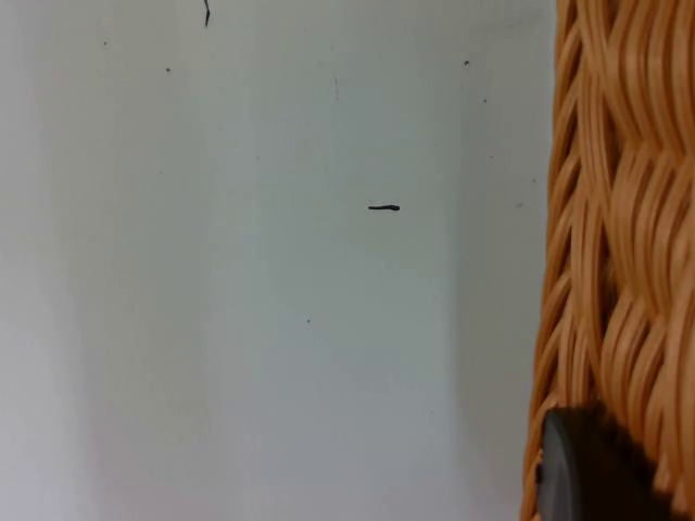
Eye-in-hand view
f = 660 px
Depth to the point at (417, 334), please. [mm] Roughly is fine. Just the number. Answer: 289
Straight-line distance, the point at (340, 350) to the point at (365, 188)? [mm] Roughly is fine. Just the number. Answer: 68
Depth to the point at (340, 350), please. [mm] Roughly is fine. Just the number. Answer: 276
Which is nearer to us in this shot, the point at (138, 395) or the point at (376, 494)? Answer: point at (138, 395)
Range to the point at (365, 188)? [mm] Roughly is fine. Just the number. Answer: 274
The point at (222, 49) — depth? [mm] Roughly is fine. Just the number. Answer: 247
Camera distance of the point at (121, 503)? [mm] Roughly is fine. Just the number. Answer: 249
